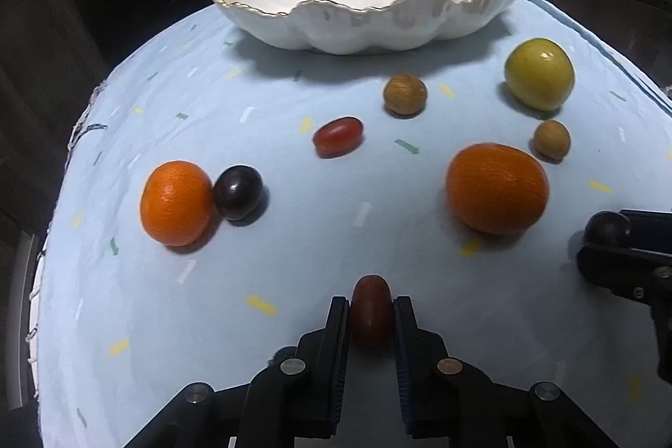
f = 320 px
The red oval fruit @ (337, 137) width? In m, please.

I'd say 0.028 meters.

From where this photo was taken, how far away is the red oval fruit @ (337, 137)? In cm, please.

Close to 16.7 centimeters.

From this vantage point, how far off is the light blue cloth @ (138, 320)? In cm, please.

13.2 centimeters from the camera.

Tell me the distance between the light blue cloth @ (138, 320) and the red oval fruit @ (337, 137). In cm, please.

Approximately 14.7 centimeters.

